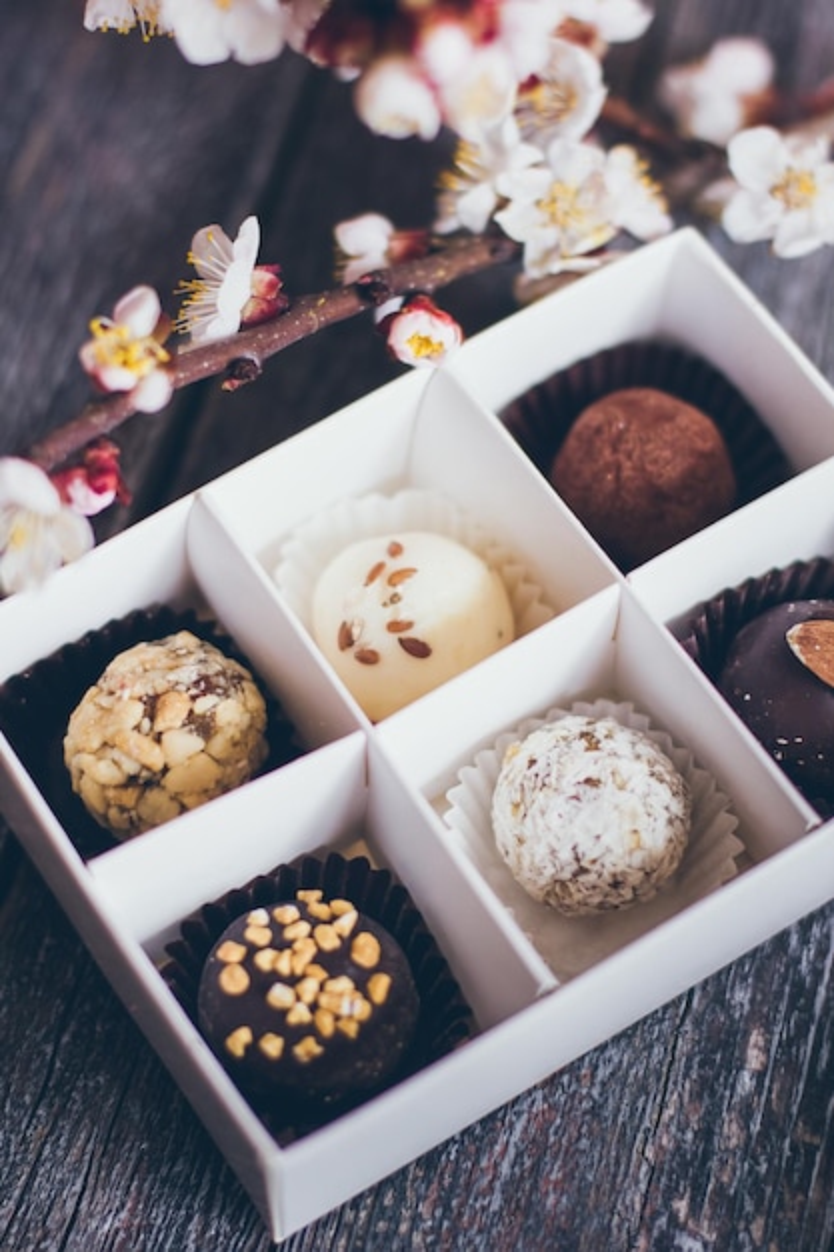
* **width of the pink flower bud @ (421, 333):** 0.5 inches
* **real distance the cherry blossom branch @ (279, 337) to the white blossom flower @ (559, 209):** 2.5 inches
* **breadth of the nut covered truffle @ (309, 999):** 1.1 inches
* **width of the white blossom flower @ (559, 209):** 0.9 inches
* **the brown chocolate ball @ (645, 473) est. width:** 1.2 inches
